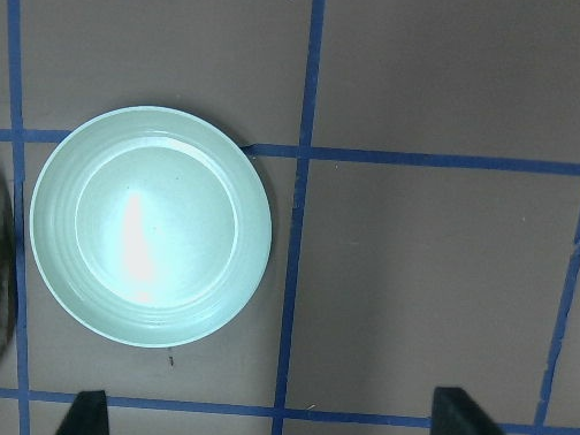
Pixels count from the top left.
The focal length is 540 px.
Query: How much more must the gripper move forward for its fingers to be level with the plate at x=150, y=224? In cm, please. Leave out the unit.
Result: 30.3
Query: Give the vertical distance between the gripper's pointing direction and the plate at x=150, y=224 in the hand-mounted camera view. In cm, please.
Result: up: 1.4
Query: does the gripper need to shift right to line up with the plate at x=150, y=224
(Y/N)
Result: N
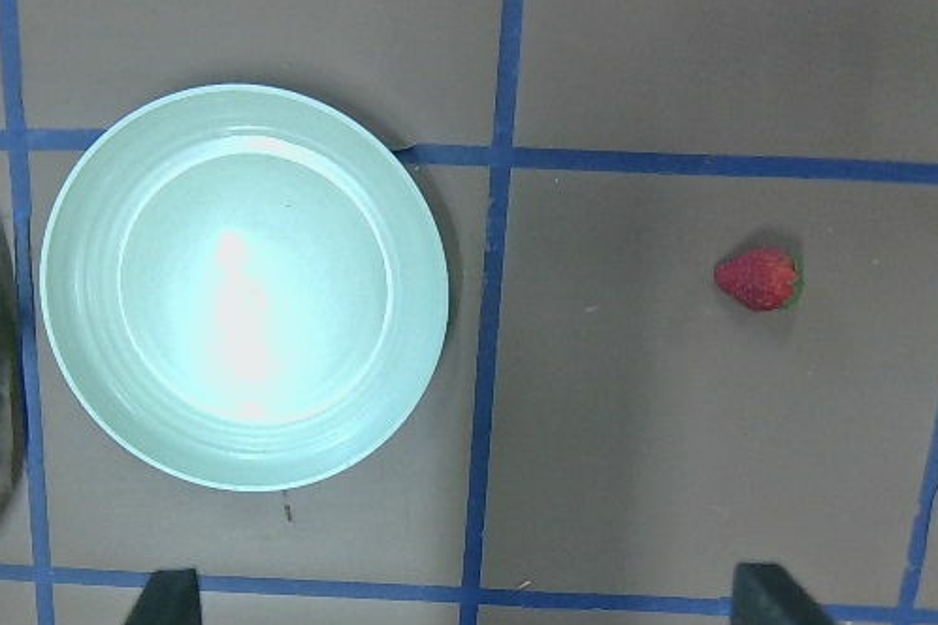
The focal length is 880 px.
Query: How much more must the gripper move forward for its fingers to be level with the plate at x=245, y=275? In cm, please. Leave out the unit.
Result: 29.0
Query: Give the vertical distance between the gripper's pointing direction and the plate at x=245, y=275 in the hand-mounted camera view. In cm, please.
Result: up: 2.7
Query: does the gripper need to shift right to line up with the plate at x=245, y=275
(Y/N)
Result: N
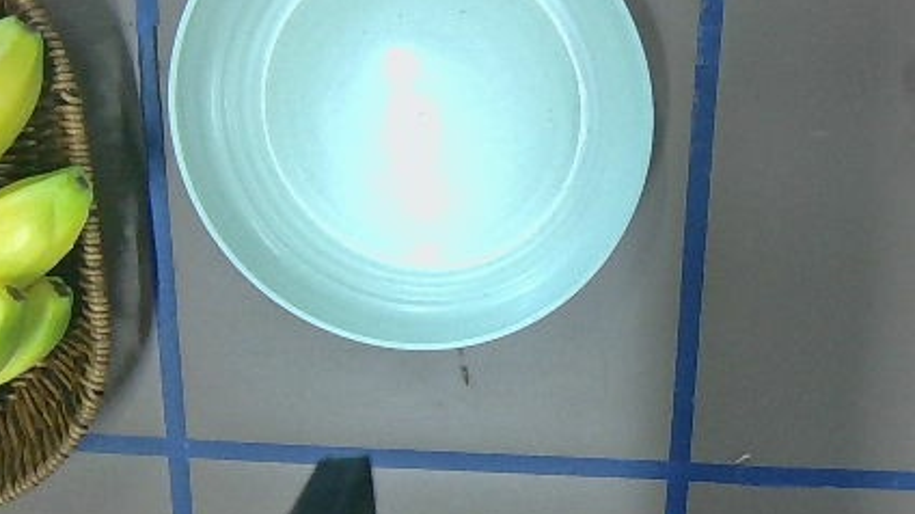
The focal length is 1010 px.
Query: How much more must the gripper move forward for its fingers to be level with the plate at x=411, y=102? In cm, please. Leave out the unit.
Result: 27.8
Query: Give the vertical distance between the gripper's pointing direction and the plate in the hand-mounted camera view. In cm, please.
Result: up: 3.6
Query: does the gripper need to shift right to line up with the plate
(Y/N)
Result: N
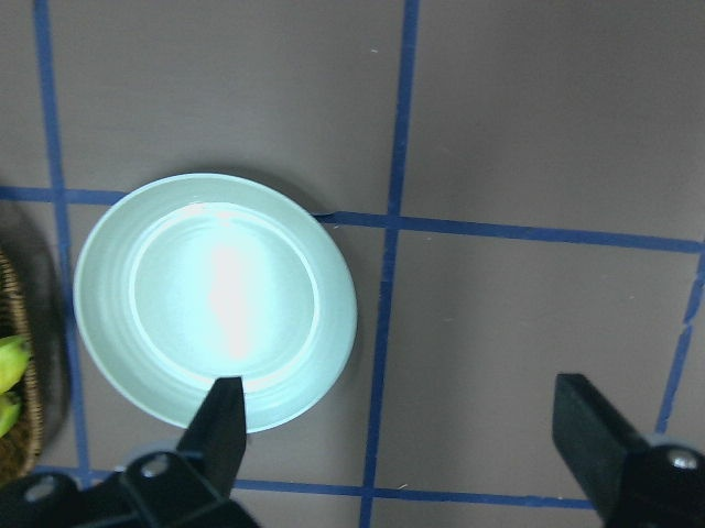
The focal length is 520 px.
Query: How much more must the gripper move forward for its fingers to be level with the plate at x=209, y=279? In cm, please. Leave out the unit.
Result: 21.4
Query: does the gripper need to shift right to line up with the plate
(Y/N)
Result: N
